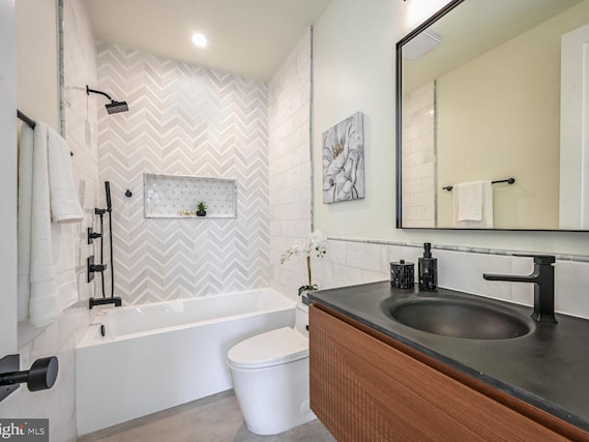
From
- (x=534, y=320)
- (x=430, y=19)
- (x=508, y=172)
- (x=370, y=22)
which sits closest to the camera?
(x=534, y=320)

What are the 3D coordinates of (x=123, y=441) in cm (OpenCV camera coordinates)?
(-99, 129, 164)

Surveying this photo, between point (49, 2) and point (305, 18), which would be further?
point (305, 18)

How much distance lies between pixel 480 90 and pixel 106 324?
282cm

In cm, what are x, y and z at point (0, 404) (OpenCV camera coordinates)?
(-51, 32, 50)

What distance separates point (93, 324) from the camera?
6.85ft

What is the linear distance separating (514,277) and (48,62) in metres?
2.13

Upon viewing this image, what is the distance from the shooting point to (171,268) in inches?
107

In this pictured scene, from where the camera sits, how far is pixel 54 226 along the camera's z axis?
110 cm

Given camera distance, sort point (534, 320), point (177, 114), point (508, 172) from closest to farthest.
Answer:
point (534, 320) < point (508, 172) < point (177, 114)

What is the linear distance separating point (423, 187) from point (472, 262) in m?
0.41

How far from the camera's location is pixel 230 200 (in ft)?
9.93

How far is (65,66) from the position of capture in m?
1.58

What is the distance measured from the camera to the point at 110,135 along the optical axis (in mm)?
2509

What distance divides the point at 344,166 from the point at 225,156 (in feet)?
5.20

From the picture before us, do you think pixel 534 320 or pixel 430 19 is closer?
pixel 534 320

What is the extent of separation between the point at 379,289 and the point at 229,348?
4.70 ft

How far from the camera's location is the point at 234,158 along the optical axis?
9.73ft

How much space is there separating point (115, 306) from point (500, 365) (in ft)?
9.02

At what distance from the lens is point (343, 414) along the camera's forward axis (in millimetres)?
898

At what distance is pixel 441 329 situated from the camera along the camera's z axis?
0.98 m

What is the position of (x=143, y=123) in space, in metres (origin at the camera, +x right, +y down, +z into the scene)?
(-1.40, -0.91, 2.61)

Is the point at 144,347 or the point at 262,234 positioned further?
the point at 262,234
